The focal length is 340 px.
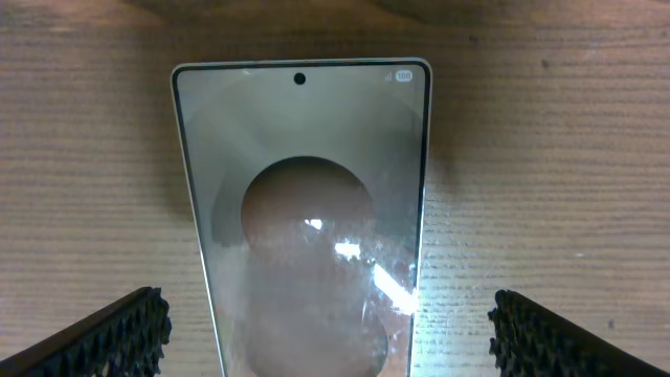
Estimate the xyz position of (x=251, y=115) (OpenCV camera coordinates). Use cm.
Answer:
(-2.6, -2.2, 10.4)

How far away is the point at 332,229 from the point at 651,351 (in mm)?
157

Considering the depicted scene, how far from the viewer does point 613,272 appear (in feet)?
0.45

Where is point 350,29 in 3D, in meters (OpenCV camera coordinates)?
(0.004, -0.049, 0.104)

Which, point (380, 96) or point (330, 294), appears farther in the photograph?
point (330, 294)

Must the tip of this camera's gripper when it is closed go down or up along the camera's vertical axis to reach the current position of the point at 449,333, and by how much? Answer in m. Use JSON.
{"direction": "down", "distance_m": 0.028}

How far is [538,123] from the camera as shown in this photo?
115mm

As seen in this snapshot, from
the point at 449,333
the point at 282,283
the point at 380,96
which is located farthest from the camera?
the point at 449,333

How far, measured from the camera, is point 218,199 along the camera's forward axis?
0.11 metres

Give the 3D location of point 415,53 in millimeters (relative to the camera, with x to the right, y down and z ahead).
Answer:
(24, -43, 107)

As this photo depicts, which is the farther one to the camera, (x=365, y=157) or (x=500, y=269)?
(x=500, y=269)

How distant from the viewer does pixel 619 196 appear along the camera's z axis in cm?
12.5

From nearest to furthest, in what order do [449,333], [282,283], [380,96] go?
[380,96] < [282,283] < [449,333]

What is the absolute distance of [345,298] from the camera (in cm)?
12.7

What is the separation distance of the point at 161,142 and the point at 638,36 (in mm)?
159

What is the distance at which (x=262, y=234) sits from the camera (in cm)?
11.7

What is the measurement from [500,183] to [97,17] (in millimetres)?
142

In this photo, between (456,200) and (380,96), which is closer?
(380,96)

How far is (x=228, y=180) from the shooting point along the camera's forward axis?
0.11 meters

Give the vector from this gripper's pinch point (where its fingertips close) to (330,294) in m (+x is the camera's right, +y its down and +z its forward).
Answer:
(-0.002, 0.005, 0.031)

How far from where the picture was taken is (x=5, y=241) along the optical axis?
125 millimetres

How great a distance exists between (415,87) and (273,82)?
4.2 cm

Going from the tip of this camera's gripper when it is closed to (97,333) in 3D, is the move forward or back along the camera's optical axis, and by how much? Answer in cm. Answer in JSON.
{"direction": "back", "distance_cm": 2.7}

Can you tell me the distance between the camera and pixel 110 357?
0.07m

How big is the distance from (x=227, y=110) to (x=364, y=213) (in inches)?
2.13

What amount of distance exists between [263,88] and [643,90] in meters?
0.12

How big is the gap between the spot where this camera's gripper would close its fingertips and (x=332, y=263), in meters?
0.03
